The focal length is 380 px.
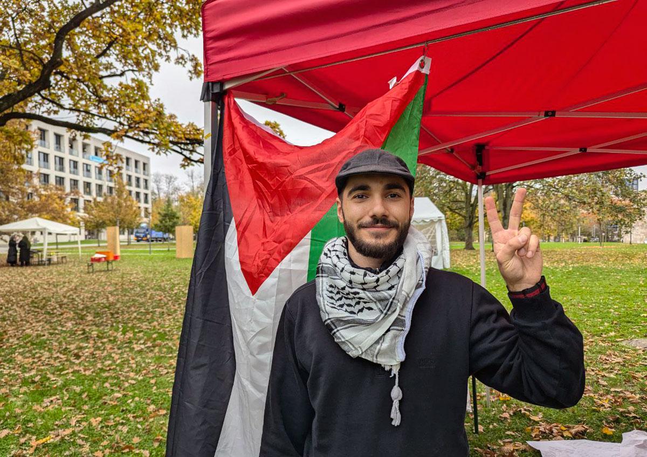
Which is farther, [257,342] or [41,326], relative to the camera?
[41,326]

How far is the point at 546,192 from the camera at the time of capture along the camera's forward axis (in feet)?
73.1

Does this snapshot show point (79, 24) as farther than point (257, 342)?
Yes

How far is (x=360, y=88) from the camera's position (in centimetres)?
311

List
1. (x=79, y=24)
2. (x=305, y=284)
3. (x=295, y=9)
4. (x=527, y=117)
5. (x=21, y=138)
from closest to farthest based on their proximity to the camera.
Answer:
(x=305, y=284) < (x=295, y=9) < (x=527, y=117) < (x=79, y=24) < (x=21, y=138)

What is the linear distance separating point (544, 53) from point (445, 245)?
1406 centimetres

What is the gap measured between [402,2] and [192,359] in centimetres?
207

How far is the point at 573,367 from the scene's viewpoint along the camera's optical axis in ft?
3.81

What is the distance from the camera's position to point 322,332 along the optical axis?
4.62 ft

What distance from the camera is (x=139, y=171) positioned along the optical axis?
7994 cm

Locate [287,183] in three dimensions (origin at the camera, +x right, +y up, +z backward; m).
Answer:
(-0.19, 0.24, -2.01)

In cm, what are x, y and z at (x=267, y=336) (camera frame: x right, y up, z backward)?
(-28, -55, -192)

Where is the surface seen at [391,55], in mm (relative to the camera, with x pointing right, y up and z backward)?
(463, 1181, -2600)

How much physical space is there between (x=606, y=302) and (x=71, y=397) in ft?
36.5

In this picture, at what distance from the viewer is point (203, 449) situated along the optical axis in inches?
77.5

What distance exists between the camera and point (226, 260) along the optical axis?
216 centimetres

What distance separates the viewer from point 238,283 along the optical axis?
2055mm

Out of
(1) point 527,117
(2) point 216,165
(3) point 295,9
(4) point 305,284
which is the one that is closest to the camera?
(4) point 305,284

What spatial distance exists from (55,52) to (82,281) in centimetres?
1059

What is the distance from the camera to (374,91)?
318cm

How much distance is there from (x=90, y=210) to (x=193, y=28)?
3963cm

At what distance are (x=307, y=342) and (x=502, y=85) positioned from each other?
2696mm

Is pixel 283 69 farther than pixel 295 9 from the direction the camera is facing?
Yes
